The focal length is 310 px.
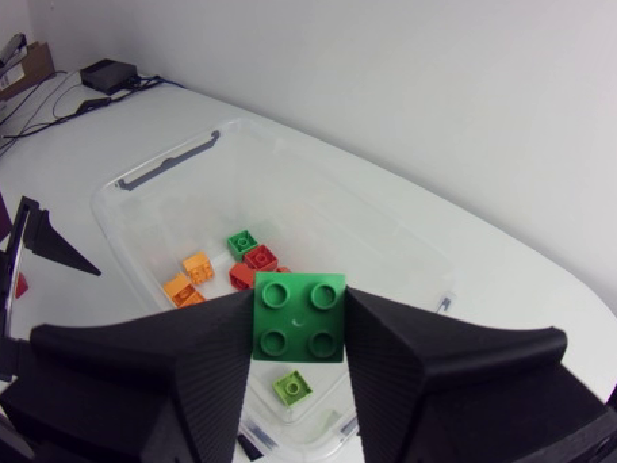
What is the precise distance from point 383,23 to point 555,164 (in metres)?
0.36

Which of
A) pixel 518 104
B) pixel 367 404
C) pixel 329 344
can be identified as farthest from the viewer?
pixel 518 104

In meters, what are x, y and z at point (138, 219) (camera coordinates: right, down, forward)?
(-0.175, -0.010, 0.284)

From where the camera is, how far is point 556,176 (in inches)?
15.13

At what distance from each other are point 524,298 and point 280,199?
0.41 meters

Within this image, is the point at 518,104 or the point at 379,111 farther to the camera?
the point at 379,111

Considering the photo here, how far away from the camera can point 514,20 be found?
0.28m

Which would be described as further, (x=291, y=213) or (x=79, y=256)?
(x=291, y=213)

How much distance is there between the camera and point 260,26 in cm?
51.0

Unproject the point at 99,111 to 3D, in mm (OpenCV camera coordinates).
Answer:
(-568, -317, 648)

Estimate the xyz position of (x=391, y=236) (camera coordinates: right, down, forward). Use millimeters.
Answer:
(69, 4, 251)

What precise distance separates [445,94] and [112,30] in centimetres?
108.5

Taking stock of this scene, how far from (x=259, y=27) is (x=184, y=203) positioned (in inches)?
16.66

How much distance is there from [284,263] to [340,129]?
0.32 meters

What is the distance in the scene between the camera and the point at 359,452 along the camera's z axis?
0.27 metres

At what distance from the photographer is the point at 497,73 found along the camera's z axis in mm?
351

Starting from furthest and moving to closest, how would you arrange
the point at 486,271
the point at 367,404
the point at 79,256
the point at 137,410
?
1. the point at 486,271
2. the point at 79,256
3. the point at 367,404
4. the point at 137,410

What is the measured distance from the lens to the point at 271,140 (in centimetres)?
29.5

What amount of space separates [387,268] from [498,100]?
33.8 centimetres

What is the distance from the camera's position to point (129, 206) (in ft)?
0.87

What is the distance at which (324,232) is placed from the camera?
0.31 m

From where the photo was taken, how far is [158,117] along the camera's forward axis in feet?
2.06

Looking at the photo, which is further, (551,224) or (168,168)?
(551,224)
